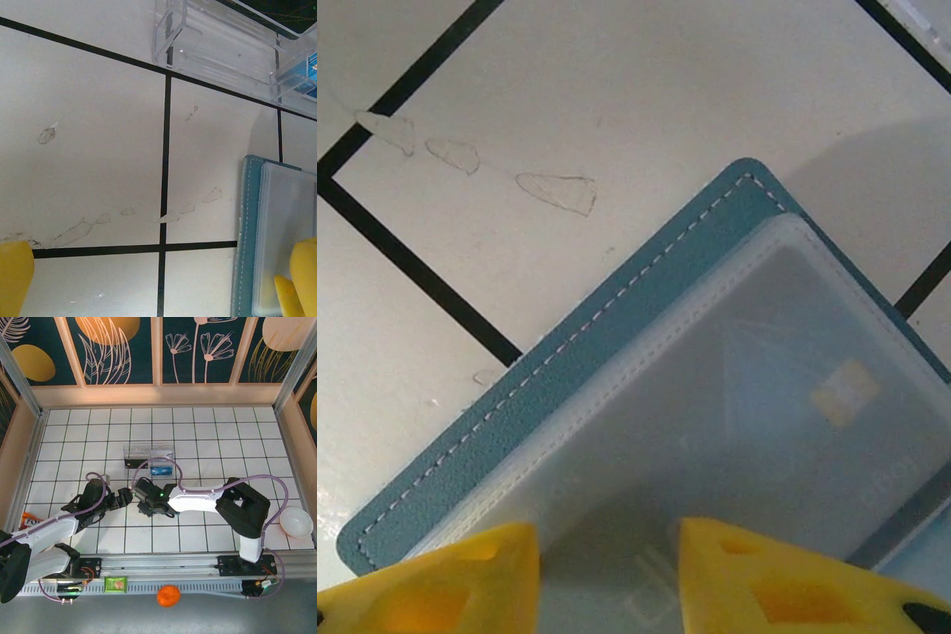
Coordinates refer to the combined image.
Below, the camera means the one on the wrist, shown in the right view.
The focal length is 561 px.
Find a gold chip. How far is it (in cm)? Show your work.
Pixel: (842, 389)
Endpoints: (822, 416), (868, 370)
Size in pixels = sqrt((868 - 822)^2 + (416 - 370)^2) = 65 px
True size: about 1.2 cm
Depth = focal length * true size / size in pixels = 561 * 1.2 / 65 = 10.4 cm
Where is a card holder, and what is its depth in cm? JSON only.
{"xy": [566, 354], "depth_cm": 10.0}
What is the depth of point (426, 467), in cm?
9.9
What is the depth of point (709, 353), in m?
0.10
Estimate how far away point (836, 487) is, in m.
0.10
